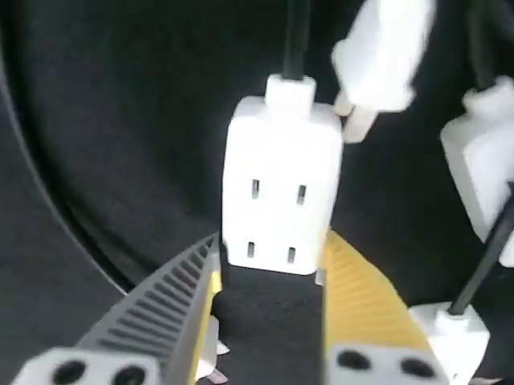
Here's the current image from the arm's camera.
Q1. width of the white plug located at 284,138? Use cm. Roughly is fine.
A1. 3 cm or so.

